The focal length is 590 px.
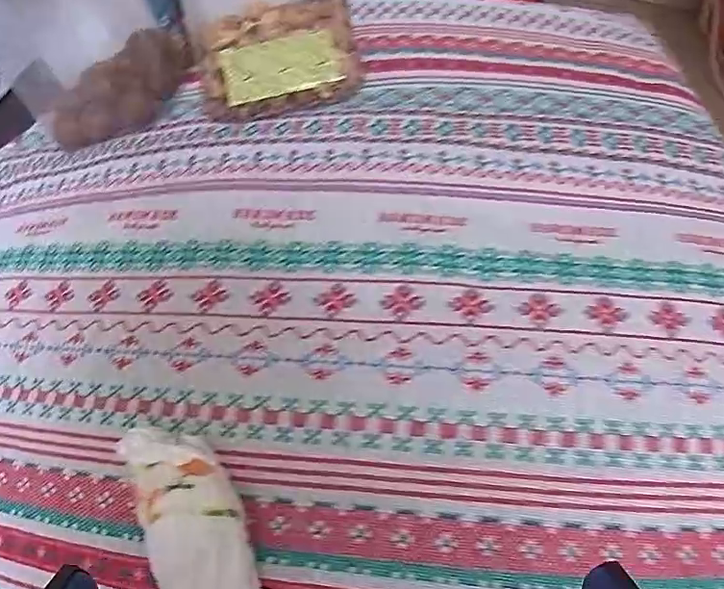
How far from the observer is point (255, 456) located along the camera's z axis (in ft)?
0.70

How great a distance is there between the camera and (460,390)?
219 millimetres

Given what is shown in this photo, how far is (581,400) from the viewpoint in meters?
0.21

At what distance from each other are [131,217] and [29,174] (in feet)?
0.42

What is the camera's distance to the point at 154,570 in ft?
0.56

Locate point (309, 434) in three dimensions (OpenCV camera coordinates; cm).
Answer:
(-2.0, 5.2, 21.5)

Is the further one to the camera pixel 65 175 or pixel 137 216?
pixel 65 175

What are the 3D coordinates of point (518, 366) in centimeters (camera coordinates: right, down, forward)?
(6.0, 2.6, 22.1)

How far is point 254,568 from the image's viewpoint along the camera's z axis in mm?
173

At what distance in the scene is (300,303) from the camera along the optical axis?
25.4cm

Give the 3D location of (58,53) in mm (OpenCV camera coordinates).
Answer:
(-173, -150, 296)

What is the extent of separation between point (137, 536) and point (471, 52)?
1.092ft

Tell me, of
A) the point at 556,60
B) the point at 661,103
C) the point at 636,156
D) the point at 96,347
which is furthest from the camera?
the point at 556,60

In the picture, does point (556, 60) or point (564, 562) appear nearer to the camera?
point (564, 562)

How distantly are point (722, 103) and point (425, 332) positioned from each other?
811 mm

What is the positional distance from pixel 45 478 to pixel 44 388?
45 millimetres

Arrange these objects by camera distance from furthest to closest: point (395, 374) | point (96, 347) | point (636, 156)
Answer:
point (636, 156) → point (96, 347) → point (395, 374)

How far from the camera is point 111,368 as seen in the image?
0.24 m

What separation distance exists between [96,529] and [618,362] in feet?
0.70

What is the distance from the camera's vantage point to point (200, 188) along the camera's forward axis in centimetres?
30.1

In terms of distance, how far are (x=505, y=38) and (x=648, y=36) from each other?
0.404ft

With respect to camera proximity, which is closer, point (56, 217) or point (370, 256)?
point (370, 256)

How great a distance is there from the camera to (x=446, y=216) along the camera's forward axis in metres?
0.28
